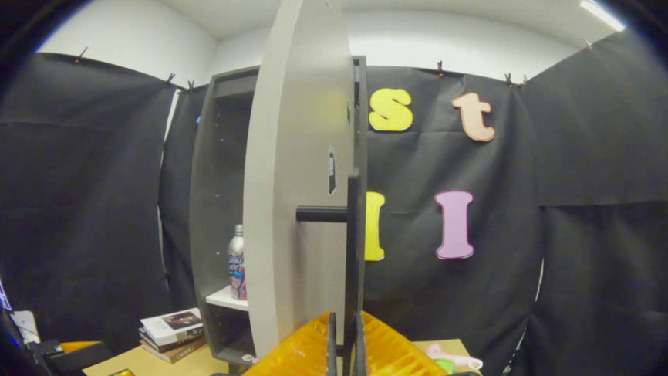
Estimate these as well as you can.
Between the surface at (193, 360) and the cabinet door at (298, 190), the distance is 0.83 m.
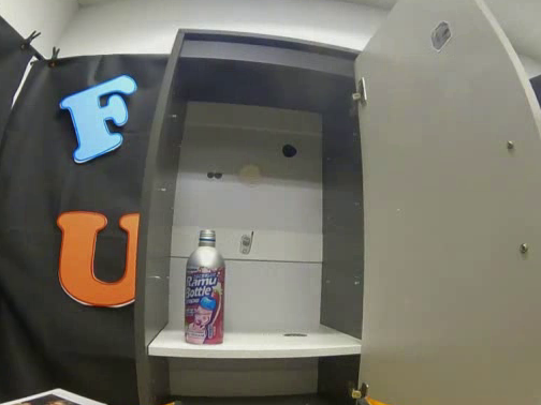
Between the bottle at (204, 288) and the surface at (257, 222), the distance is 0.30 m.
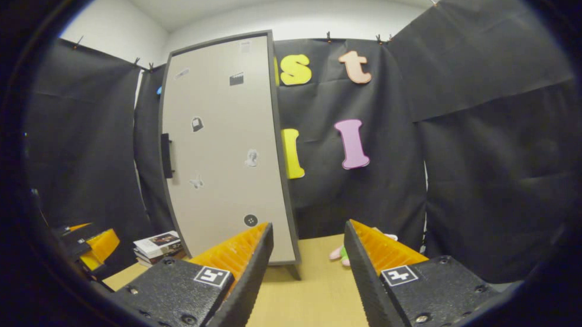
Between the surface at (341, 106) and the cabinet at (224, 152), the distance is 0.84 m.
